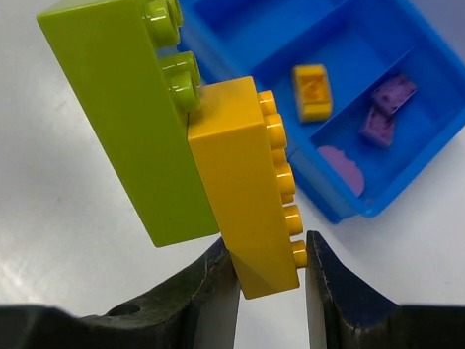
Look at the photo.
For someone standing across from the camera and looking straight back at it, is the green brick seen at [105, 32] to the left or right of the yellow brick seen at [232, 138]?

right

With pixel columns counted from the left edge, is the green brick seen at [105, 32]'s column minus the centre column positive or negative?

negative

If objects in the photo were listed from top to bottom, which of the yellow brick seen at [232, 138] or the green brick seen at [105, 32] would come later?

the yellow brick

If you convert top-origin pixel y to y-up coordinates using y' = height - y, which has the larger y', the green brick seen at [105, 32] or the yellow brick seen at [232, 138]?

the green brick

